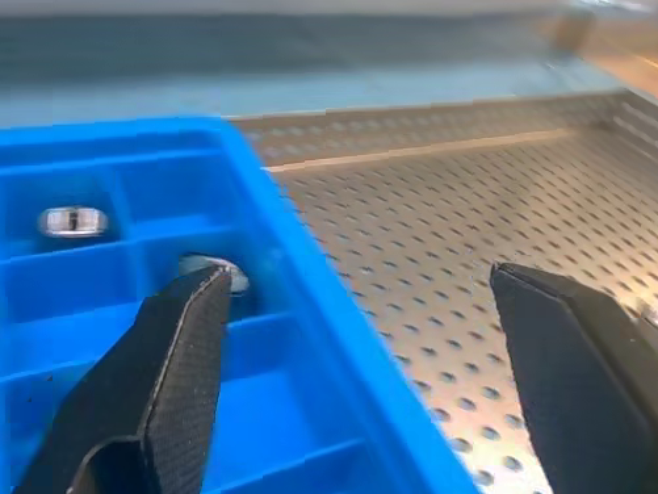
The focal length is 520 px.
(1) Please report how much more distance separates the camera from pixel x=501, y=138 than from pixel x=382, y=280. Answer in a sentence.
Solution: The distance from the camera to pixel x=501, y=138 exceeds that to pixel x=382, y=280 by 0.152 meters.
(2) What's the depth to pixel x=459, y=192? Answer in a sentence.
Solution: In this image, the depth of pixel x=459, y=192 is roughly 0.364 meters.
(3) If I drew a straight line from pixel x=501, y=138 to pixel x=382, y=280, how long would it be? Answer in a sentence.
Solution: The estimated distance from pixel x=382, y=280 to pixel x=501, y=138 is 0.219 meters.
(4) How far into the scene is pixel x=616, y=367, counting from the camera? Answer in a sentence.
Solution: From the lens, pixel x=616, y=367 is about 0.069 meters away.
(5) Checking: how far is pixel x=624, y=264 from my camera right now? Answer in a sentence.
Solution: In camera coordinates, pixel x=624, y=264 has a depth of 0.332 meters.
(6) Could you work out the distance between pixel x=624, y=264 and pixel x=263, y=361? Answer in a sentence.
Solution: distance from pixel x=624, y=264 to pixel x=263, y=361 is roughly 0.249 meters
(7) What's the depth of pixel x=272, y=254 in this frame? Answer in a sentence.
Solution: From the lens, pixel x=272, y=254 is about 0.207 meters away.
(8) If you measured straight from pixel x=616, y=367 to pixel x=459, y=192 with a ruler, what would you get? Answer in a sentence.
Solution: A string stretched from pixel x=616, y=367 to pixel x=459, y=192 would measure 0.304 meters.
